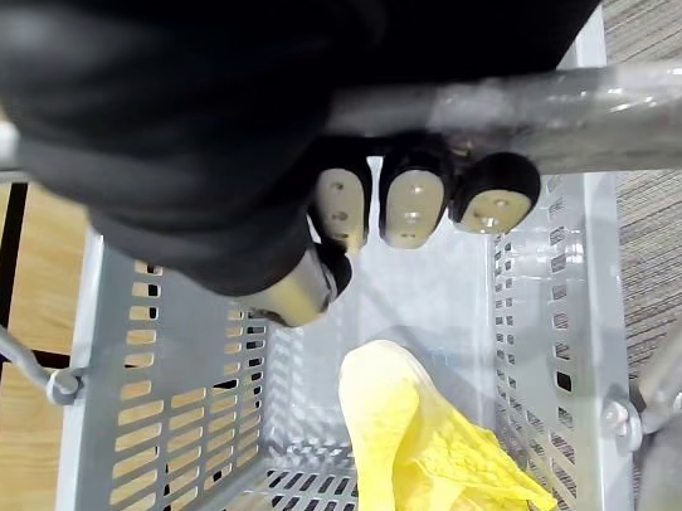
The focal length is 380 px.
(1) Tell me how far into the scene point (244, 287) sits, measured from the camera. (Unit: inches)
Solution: Looks like 3.1 inches.
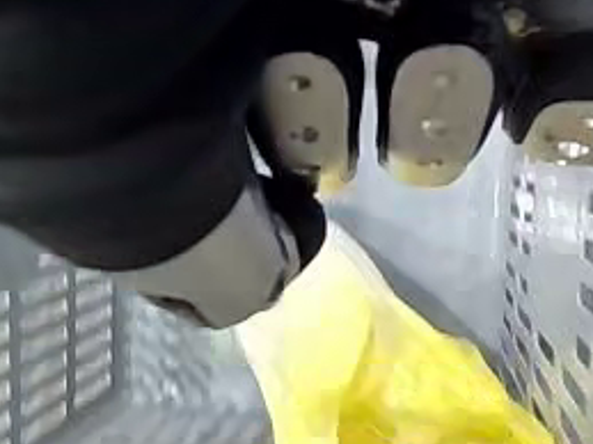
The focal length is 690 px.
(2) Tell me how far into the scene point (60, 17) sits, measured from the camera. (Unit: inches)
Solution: Looks like 1.7 inches.
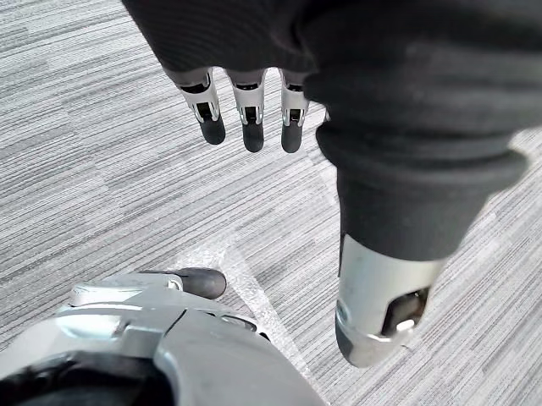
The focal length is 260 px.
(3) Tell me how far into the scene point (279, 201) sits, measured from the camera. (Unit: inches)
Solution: Looks like 24.9 inches.
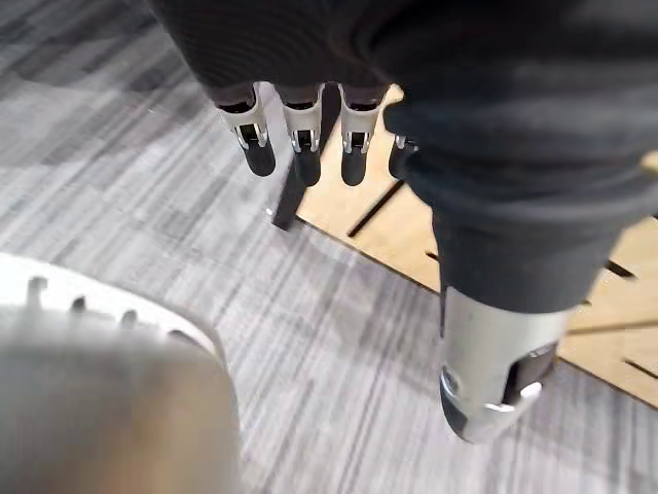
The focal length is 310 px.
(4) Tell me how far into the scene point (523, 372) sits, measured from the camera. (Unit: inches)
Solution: Looks like 2.9 inches.
